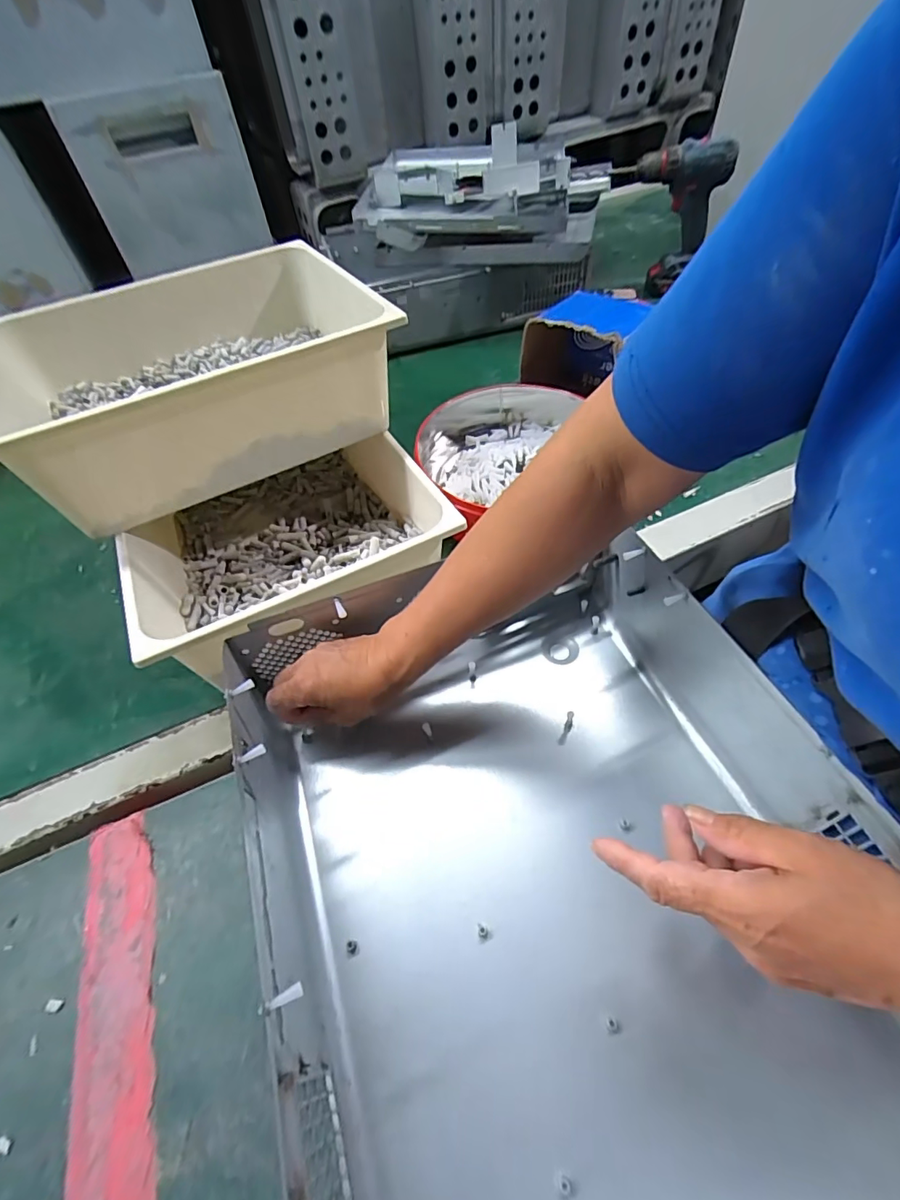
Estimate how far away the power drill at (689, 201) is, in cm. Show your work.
Edges: (660, 149), (659, 299)
Physical span ~ 28.0 cm
Span in the image = sqrt((660 - 659)**2 + (299 - 149)**2) = 150 px
Focal length ~ 510 px
Depth = focal length * physical span / span in the image = 510 * 28.0 / 150 = 95.2 cm
